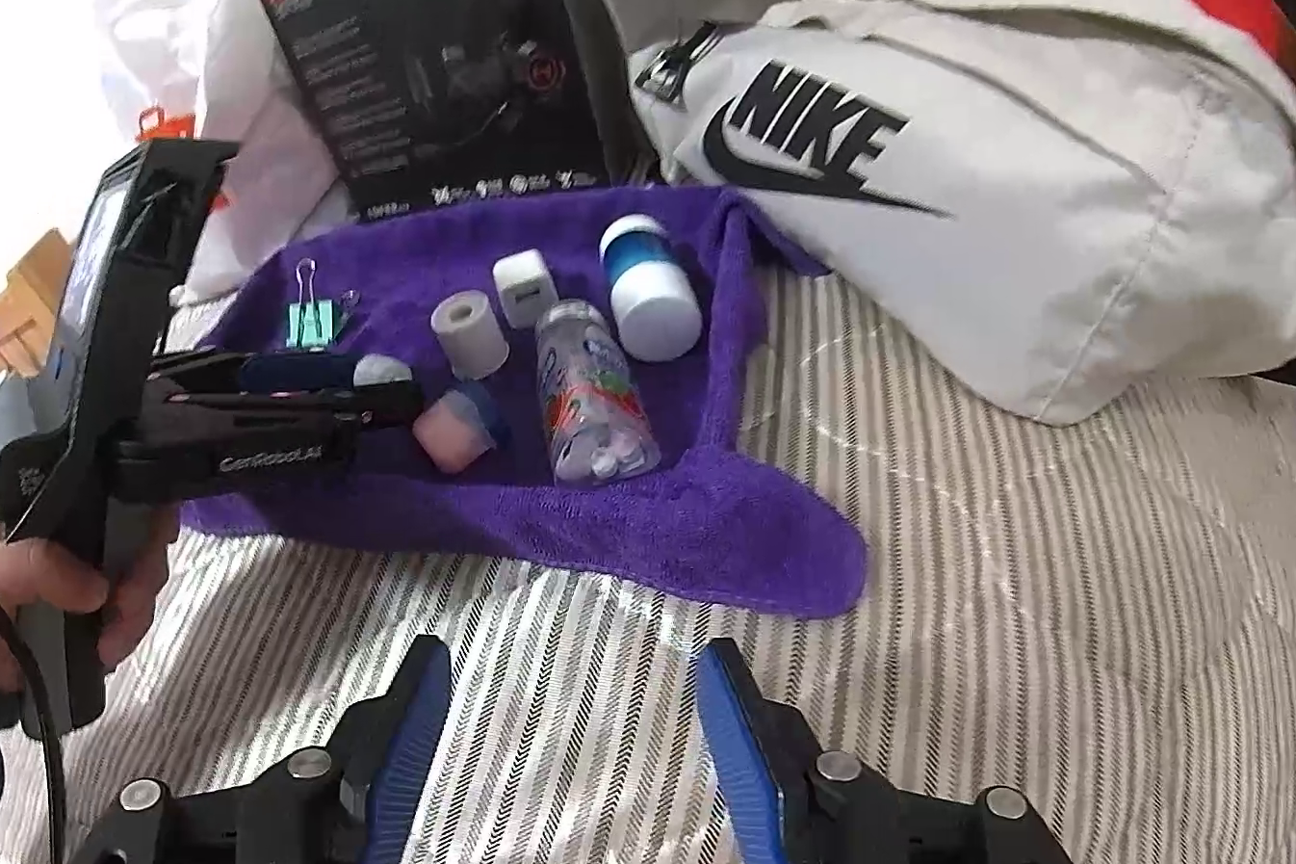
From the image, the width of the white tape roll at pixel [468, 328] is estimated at 2.8 cm.
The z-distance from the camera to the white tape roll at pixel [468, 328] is 25.6 cm.
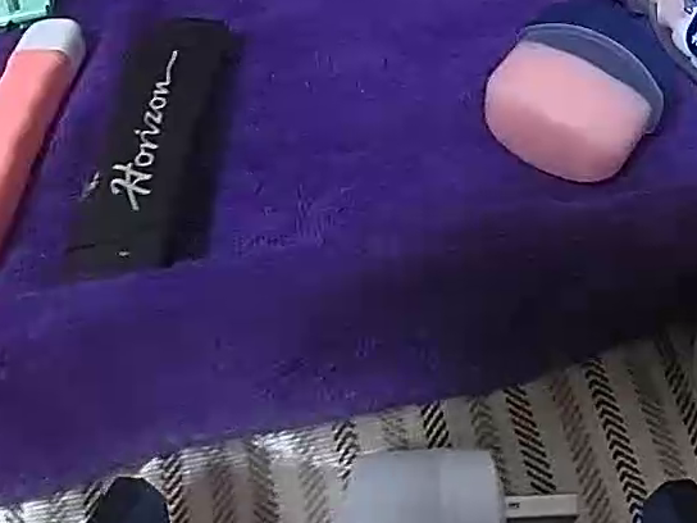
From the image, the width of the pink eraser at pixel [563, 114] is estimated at 3.3 cm.
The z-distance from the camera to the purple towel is 11.2 cm.
